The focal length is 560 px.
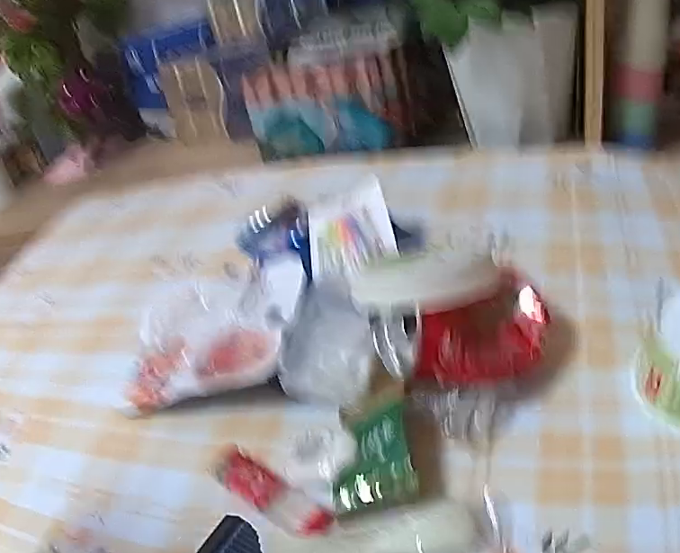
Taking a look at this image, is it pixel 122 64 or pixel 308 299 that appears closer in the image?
pixel 308 299

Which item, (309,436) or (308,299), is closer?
(309,436)

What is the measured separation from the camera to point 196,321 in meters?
0.408

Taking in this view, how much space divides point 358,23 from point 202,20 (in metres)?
0.359

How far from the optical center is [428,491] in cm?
28.1

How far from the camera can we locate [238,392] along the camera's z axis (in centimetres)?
38.3

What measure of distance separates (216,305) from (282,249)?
3.98 inches

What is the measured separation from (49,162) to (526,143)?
1.189 m

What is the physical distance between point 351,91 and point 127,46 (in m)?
0.649

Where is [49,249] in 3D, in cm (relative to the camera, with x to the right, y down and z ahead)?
(-42.2, -5.4, 72.1)

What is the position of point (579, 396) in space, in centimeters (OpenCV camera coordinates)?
(14.4, 7.1, 30.8)

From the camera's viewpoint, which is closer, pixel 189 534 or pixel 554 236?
pixel 189 534

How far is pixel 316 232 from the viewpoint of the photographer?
1.547 feet

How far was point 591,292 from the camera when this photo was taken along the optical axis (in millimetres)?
384

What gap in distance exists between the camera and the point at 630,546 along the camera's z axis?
0.724 ft

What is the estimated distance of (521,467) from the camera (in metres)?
0.278

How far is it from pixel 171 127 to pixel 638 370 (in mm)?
1026

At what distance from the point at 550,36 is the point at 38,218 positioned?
931mm

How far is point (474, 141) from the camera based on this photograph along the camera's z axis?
685 mm

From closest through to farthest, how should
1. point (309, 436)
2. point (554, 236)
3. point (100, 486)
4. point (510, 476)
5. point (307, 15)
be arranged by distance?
point (510, 476) → point (309, 436) → point (100, 486) → point (554, 236) → point (307, 15)

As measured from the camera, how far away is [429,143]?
735mm

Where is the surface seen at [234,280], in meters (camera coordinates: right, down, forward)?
(-0.081, 0.002, 0.418)

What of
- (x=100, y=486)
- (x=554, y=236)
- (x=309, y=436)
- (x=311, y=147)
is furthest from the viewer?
(x=311, y=147)
